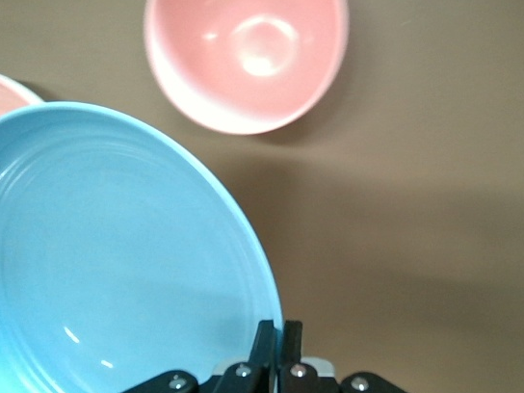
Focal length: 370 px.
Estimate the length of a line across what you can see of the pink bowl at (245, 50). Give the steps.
Actual span ≈ 13.5 cm
Edges: (147, 54), (343, 54)
Apparent span = 343 − 147 = 196 px
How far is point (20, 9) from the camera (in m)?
0.32
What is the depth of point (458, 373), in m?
0.33
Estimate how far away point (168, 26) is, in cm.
26.3
